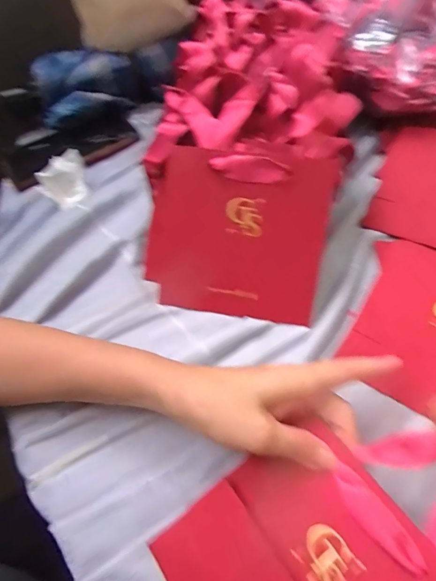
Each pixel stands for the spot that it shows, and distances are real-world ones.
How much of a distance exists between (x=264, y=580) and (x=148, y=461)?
10.5cm

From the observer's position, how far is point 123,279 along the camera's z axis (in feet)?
1.147

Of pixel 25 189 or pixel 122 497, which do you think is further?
pixel 25 189

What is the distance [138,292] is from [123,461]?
0.481 feet

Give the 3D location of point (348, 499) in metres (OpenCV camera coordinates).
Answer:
(0.078, 0.125, 0.216)

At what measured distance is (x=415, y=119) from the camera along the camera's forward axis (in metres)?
0.439

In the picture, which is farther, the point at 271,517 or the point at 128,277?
the point at 128,277

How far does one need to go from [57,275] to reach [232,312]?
0.612 feet

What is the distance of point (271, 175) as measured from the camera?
0.950 ft

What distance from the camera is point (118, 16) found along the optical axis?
0.417 metres

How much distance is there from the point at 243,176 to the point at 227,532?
0.253m

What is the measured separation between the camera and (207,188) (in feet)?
1.009

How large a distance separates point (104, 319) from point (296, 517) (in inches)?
8.62

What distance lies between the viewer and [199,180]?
30.9cm

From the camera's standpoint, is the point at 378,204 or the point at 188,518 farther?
the point at 378,204

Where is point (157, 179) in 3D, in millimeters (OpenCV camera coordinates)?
(-56, -103, 335)

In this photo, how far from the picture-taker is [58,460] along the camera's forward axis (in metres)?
0.266

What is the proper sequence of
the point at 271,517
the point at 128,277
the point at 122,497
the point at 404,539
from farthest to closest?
the point at 128,277 → the point at 122,497 → the point at 271,517 → the point at 404,539

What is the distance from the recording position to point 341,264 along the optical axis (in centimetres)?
33.7

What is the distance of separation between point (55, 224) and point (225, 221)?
0.658 ft

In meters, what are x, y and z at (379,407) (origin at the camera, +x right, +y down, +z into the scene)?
(0.133, 0.097, 0.298)

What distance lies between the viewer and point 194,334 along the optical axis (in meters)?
0.315

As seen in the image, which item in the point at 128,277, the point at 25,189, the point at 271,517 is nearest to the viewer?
the point at 271,517
